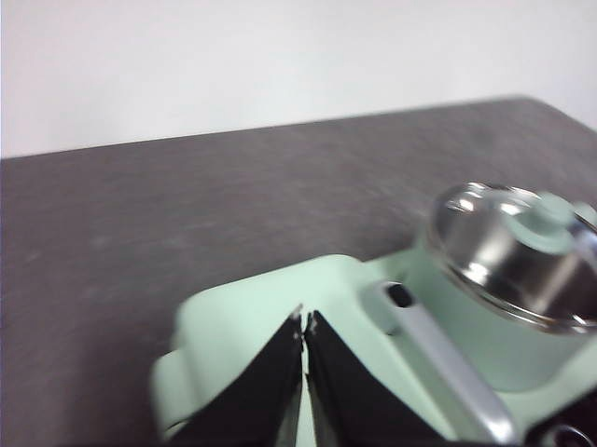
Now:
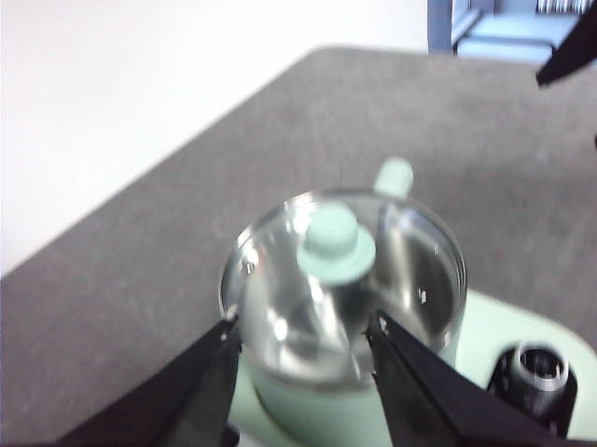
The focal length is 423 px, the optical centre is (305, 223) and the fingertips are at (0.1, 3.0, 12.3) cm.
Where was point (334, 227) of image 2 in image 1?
[558, 211]
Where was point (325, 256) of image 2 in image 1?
[531, 226]
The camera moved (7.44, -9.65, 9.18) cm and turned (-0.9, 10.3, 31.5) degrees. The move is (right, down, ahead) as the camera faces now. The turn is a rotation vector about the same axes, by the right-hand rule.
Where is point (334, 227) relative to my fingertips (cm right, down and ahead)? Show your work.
Same point in image 1: (558, 211)
Lens distortion: small
Without the rotation = (558, 211) rotated by (0.9, -10.3, -31.5) degrees = (427, 105)
Parallax in y = 105 - 227 = -122 px
Pixels from centre = 105 - 223 = -118 px
Depth = (focal length × move down - pixels from centre × move ahead) / parallax = (423 × (-9.65) - (-118) × 9.18) / (-122) = (-4081.95 - (-1083.24)) / (-122) = -2998.71 / (-122) = 24.6 cm
Right of the camera = (x - centre x) × depth / focal length = (334 - 305) × 24.6 / 423 = 1.7 cm
Down from the camera = (y - centre y) × depth / focal length = (227 - 223) × 24.6 / 423 = 0.2 cm
From the fingertips = (right, down, depth) - fingertips = (1.7, 0.2, 24.6) - (0.1, 3.0, 12.3) = (1.6, -2.8, 12.3) cm
Between the fingers? no
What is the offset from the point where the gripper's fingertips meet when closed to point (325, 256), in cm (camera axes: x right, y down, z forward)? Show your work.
Same point in image 1: (531, 226)
Lens distortion: small
Without the rotation = (531, 226) rotated by (0.9, -10.3, -31.5) degrees = (414, 129)
Parallax in y = 129 - 256 = -127 px
Pixels from centre = 129 - 223 = -94 px
Depth = (focal length × move down - pixels from centre × move ahead) / parallax = (423 × (-9.65) - (-94) × 9.18) / (-127) = (-4081.95 - (-862.92)) / (-127) = -3219.03 / (-127) = 25.3 cm
Right of the camera = (x - centre x) × depth / focal length = (325 - 305) × 25.3 / 423 = 1.2 cm
Down from the camera = (y - centre y) × depth / focal length = (256 - 223) × 25.3 / 423 = 2.0 cm
From the fingertips = (right, down, depth) - fingertips = (1.2, 2.0, 25.3) - (0.1, 3.0, 12.3) = (1.1, -1.0, 13.0) cm
Between the fingers? no
